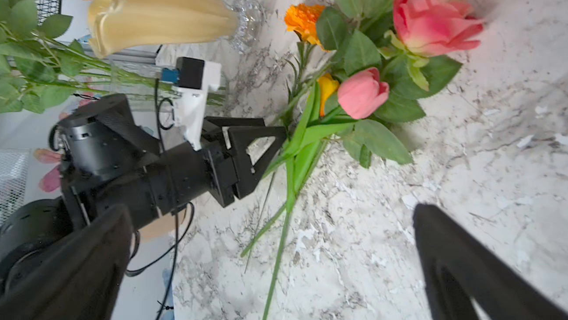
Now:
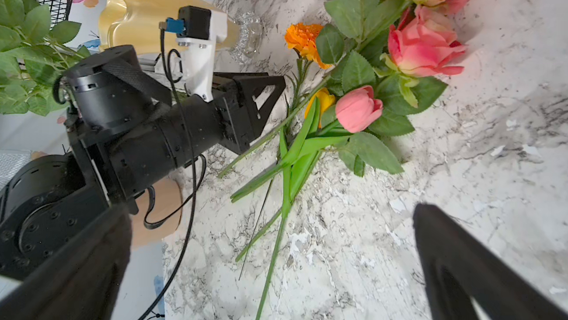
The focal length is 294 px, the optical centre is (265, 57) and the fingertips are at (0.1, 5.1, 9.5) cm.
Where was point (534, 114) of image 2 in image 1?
out of view
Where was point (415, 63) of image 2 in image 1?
[424, 39]
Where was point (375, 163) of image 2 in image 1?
[383, 153]
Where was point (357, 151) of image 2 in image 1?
[363, 140]
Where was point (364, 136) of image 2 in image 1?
[370, 124]
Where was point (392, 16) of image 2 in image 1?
out of view
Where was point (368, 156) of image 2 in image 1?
[375, 146]
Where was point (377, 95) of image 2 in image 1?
[383, 78]
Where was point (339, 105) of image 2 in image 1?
[342, 89]
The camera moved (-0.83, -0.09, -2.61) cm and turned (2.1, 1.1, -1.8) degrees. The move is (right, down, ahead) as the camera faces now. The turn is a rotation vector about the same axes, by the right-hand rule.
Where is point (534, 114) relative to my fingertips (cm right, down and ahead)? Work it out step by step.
In image 1: out of view, so can't triangulate
Depth ≈ 22.1 cm
Right of the camera ≈ 20.3 cm
Down from the camera ≈ 4.0 cm
From the fingertips = (right, down, depth) − fingertips = (20.3, 4.0, 22.1) − (0.1, 5.1, 9.5) = (20.2, -1.1, 12.6) cm
Between the fingers? no
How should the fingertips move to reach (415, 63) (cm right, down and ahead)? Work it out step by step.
In image 1: (424, 39)
Lens distortion: small
Corrected for the turn = (424, 39) rotated by (-2.1, -1.1, 1.8) degrees = (417, 55)
Parallax in y = 55 − 63 = -8 px, too small to triangulate
Depth ≈ 24.3 cm
Right of the camera = (x − centre x) × depth / focal length = (415 − 265) × 24.3 / 294 = 12.4 cm
Down from the camera = (y − centre y) × depth / focal length = (63 − 57) × 24.3 / 294 = 0.5 cm
From the fingertips = (right, down, depth) − fingertips = (12.4, 0.5, 24.3) − (0.1, 5.1, 9.5) = (12.3, -4.6, 14.8) cm
Between the fingers? no
